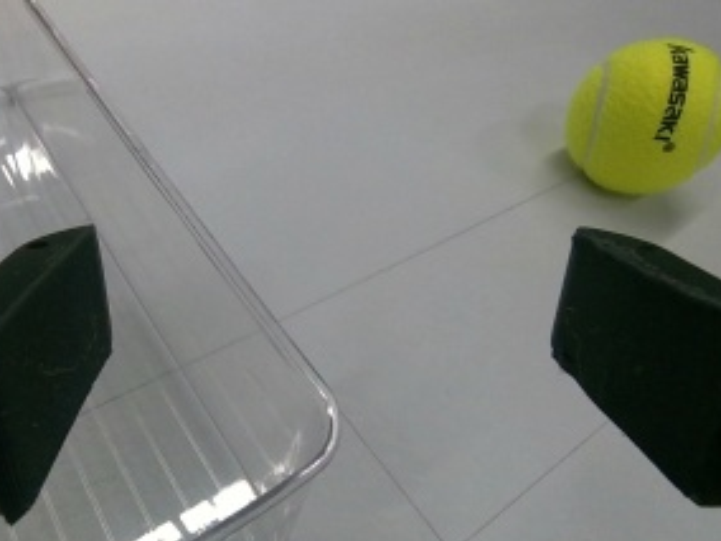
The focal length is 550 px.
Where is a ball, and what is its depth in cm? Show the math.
Location: (656, 115)
Opposite edges: (602, 65), (704, 167)
Size in the image = sqrt((704 - 602)^2 + (167 - 65)^2) = 144 px
Real size: about 6.2 cm
Depth = focal length * real size / size in the image = 550 * 6.2 / 144 = 23.7 cm
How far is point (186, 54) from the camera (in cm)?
30.0
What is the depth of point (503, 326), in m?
0.205
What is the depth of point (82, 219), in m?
0.212
